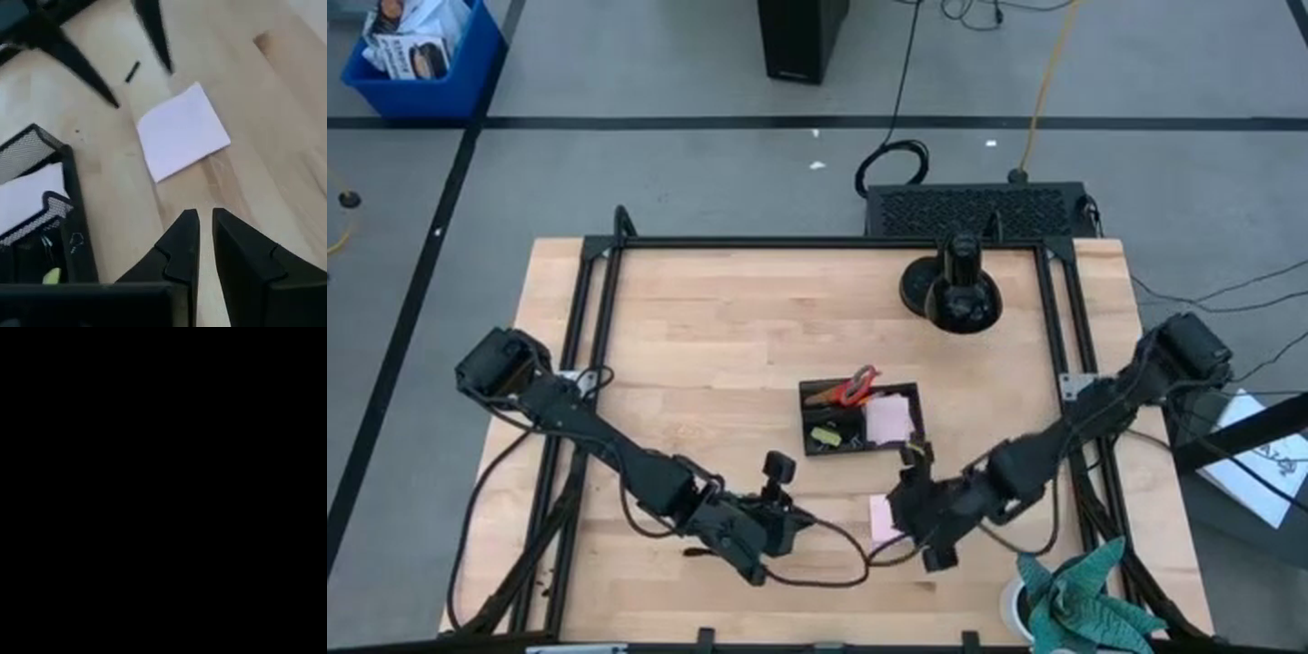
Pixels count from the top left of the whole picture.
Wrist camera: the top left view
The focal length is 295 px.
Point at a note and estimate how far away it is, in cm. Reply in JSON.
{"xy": [182, 132], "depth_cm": 26.7}
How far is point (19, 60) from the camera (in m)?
0.465
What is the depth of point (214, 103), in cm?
26.6
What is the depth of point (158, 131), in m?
0.279
